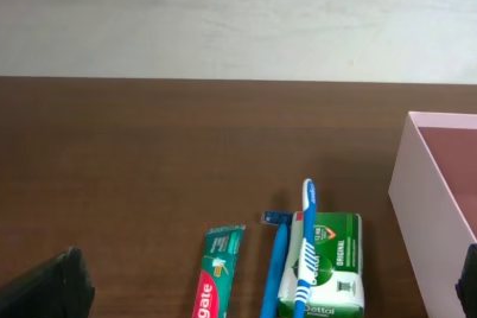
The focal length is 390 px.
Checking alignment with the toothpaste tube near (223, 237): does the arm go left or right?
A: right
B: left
B
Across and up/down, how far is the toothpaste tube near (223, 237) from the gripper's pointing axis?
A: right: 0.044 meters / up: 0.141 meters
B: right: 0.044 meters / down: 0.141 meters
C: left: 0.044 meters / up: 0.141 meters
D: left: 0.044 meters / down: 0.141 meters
D
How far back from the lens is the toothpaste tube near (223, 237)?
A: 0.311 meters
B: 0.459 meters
A
